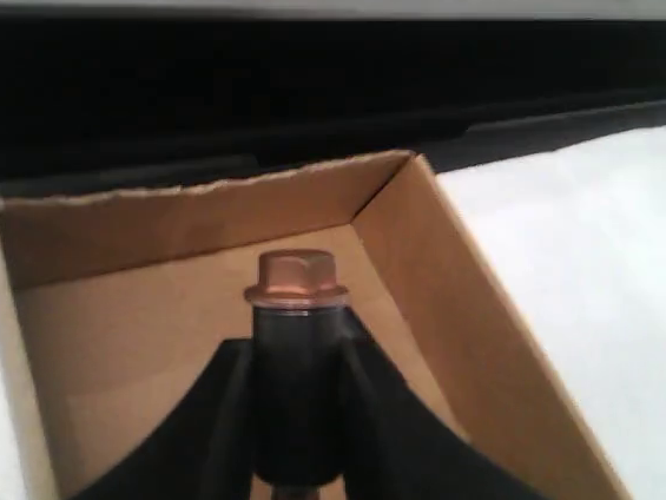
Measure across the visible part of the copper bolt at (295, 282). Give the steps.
Actual span ≈ 1.1 cm
Opposite edges: (294, 250), (297, 308)
Span in the image = √((297 − 294)² + (308 − 250)²) = 58 px
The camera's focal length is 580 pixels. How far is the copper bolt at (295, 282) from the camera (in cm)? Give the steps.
Depth = focal length × actual span / span in the image = 580 × 1.1 / 58 = 11.0 cm
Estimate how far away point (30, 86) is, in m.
0.21
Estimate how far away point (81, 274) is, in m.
0.20
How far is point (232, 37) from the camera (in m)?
0.23
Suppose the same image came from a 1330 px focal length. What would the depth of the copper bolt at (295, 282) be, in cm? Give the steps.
Depth = focal length × actual span / span in the image = 1330 × 1.1 / 58 = 25.2 cm
